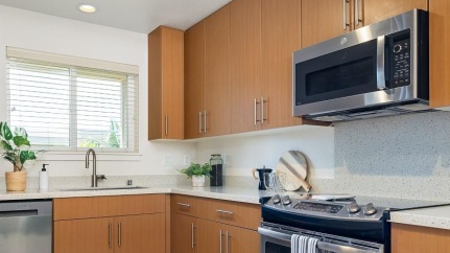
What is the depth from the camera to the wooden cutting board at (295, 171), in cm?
295.7
